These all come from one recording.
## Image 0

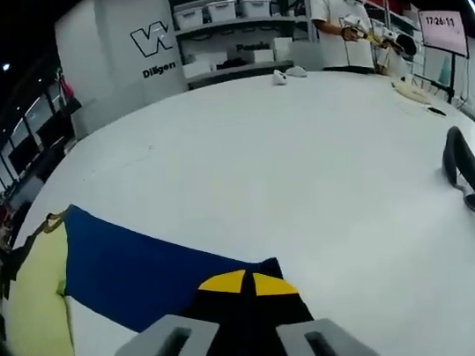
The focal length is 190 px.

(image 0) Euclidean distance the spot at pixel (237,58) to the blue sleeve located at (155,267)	2.14 meters
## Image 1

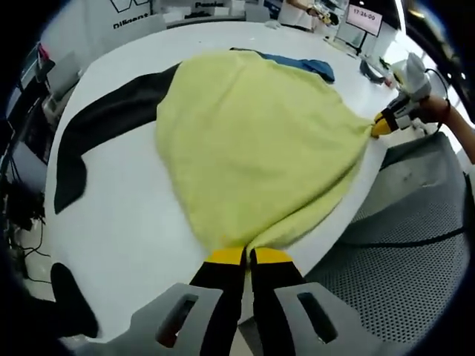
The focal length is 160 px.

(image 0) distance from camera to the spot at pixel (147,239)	0.20 meters
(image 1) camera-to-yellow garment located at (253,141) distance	0.17 meters
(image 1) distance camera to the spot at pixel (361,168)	0.19 meters
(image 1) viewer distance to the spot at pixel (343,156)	0.18 meters
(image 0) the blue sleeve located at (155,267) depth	0.17 meters
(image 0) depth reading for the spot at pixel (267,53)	1.78 meters
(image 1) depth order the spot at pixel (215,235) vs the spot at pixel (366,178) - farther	The spot at pixel (366,178)
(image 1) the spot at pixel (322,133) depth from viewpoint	0.19 meters
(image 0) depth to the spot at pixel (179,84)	2.21 meters
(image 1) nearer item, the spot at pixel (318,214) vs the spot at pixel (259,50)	The spot at pixel (318,214)
